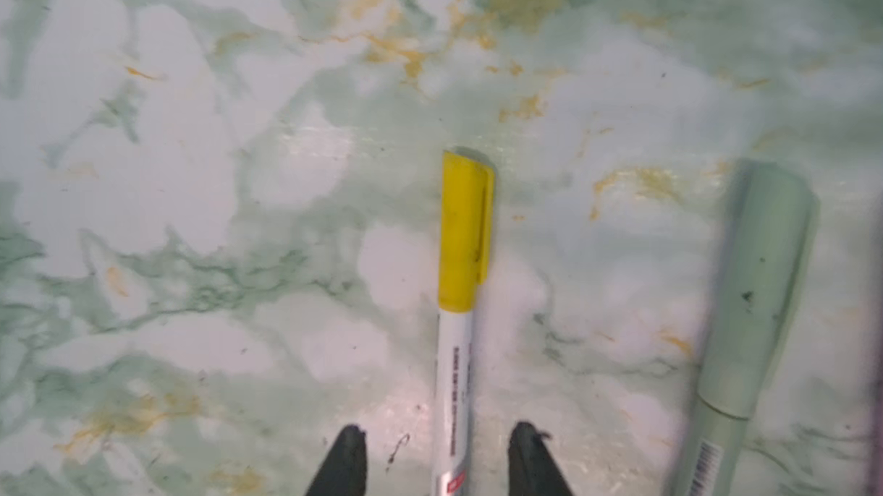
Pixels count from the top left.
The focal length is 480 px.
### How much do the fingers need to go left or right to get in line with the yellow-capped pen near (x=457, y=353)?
Right 1 cm.

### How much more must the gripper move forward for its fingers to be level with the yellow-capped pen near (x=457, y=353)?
Roughly 4 cm.

